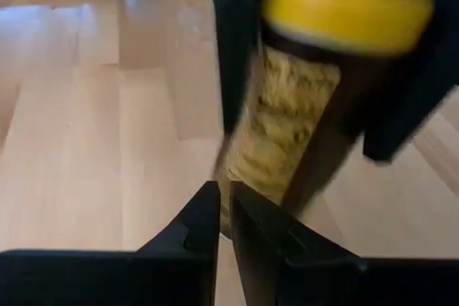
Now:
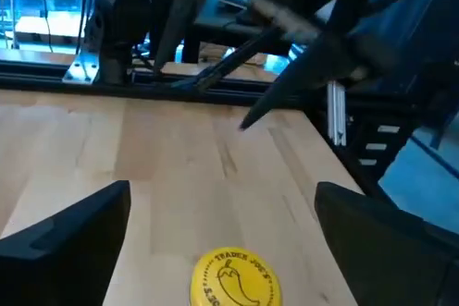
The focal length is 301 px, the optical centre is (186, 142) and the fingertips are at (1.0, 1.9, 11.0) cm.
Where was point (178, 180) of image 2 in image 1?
[194, 63]
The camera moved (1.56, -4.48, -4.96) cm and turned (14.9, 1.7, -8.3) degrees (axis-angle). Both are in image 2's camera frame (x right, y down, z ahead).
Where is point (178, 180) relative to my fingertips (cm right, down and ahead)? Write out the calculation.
In image 1: (194, 63)
Lens distortion: small
Corrected for the turn = (194, 63) rotated by (-14.9, -1.7, 8.3) degrees = (190, 144)
Shift in y = 144 - 180 = -36 px
Pixels from centre = 144 - 142 = 2 px
Depth = (focal length · move down - pixels from centre · move ahead) / shift = (301 · (-4.48) - 2 · (-4.96)) / (-36) = (-1348.48 - (-9.92)) / (-36) = -1338.56 / (-36) = 37.2 cm
Right of the camera = (x - centre x) · depth / focal length = (178 - 186) · 37.2 / 301 = -1.0 cm
Down from the camera = (y - centre y) · depth / focal length = (180 - 142) · 37.2 / 301 = 4.7 cm
From the fingertips = (right, down, depth) - fingertips = (-1.0, 4.7, 37.2) - (1.0, 1.9, 11.0) = (-2.0, 2.8, 26.2) cm
Is that point where the fingertips would close? no
